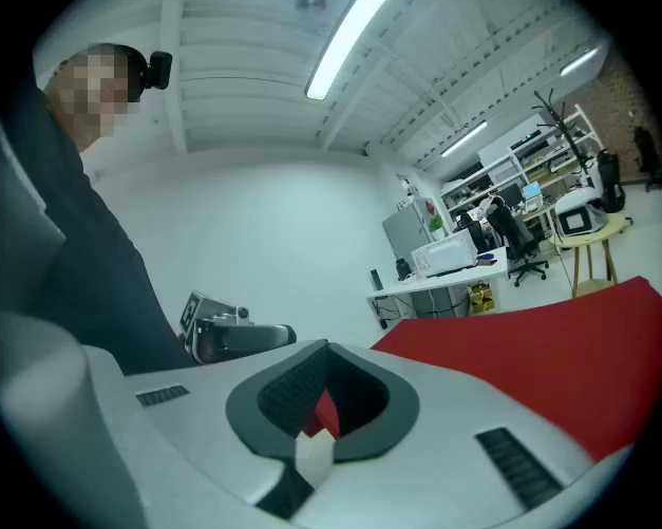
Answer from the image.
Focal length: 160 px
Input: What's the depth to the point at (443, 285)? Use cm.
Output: Roughly 94.4 cm.
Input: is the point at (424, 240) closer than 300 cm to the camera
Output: yes
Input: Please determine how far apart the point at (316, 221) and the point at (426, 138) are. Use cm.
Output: About 315.6 cm, straight-line.
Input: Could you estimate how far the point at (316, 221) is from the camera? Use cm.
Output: Looks like 157.5 cm.
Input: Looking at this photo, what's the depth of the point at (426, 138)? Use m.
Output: Roughly 2.500 m.
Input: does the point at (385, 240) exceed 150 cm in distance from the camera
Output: yes
